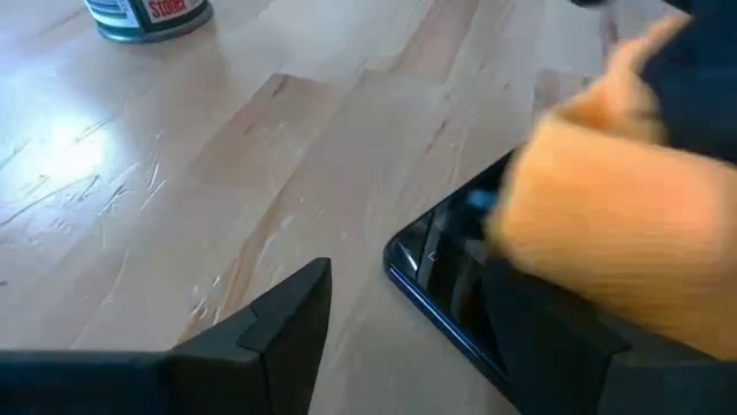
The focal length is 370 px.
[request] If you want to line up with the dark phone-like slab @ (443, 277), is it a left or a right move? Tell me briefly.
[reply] Right, no doubt.
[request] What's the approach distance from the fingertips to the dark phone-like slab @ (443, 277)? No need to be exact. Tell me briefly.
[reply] 0.02 m in the pointing direction.
